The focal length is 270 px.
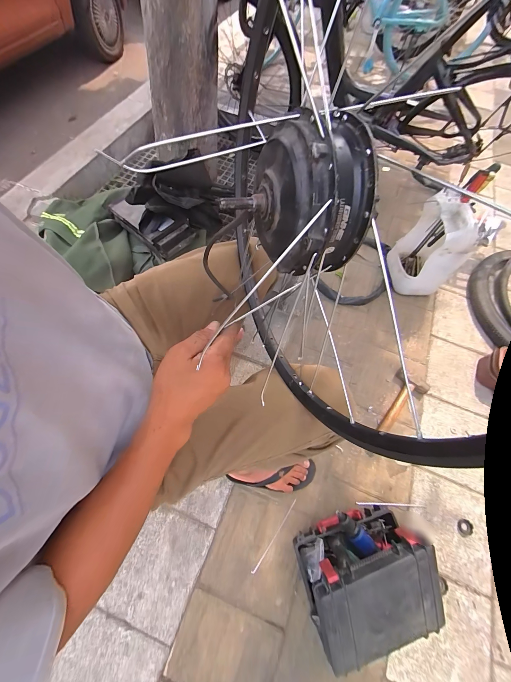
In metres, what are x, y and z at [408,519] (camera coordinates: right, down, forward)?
(0.437, 0.509, 0.765)

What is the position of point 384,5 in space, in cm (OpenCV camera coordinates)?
(77.1, -200.1, 159.8)

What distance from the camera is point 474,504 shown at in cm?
77.7

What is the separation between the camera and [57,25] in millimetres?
1711

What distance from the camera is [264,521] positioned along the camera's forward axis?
2.425 feet

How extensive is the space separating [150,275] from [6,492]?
409 mm

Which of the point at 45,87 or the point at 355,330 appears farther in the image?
the point at 45,87

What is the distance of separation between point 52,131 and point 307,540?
242.9 cm

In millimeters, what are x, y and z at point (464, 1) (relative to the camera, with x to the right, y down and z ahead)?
(1155, -1877, 1482)

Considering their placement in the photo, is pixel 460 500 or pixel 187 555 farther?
pixel 460 500

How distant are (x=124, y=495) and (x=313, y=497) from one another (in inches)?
25.77

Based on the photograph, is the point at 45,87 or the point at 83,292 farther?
the point at 45,87

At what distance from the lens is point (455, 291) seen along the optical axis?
3.627 ft

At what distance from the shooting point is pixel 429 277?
3.314 feet

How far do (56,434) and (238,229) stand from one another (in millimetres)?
445

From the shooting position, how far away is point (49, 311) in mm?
234

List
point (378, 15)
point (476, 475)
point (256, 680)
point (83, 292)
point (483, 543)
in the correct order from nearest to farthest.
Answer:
point (83, 292), point (256, 680), point (483, 543), point (476, 475), point (378, 15)

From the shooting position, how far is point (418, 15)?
1578 millimetres

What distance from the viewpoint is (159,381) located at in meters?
0.318

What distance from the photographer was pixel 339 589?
0.509m

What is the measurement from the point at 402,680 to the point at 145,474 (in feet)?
2.698

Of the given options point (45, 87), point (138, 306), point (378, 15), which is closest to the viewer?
point (138, 306)

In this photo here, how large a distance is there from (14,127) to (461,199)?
2.351m
